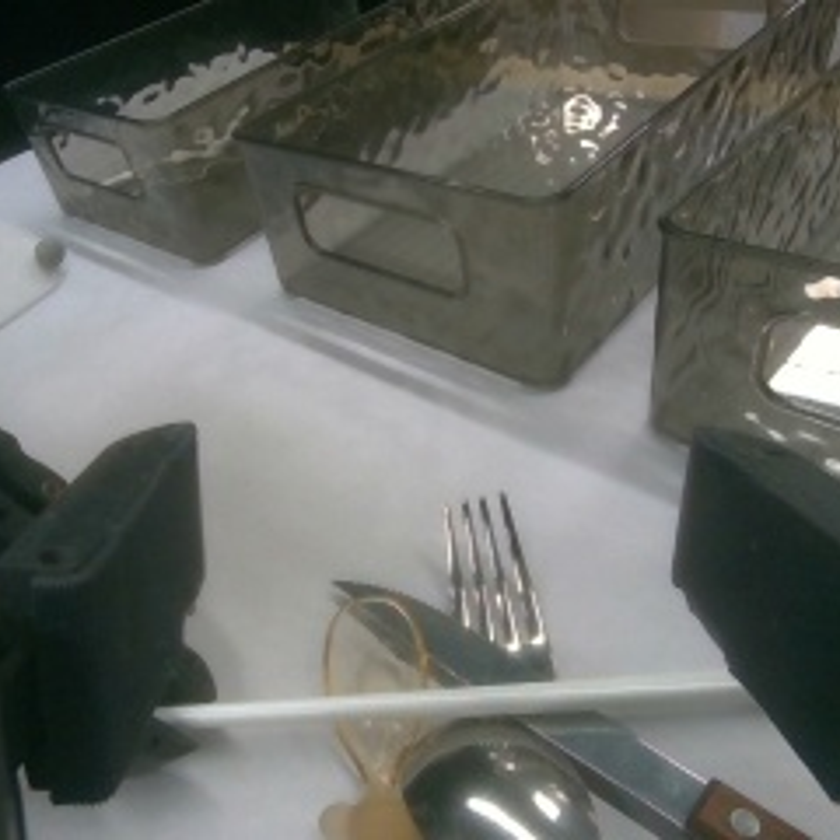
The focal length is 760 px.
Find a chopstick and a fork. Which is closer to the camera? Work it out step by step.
Chopstick: at (698, 691), depth ≈ 18.4 cm
Fork: at (498, 603), depth ≈ 21.4 cm
Compare the depths: 18.4 < 21.4
Closer to the camera: chopstick
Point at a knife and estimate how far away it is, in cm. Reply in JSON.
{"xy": [684, 806], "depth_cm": 16.2}
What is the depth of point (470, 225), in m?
0.247
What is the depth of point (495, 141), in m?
0.438
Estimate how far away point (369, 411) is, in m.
0.286
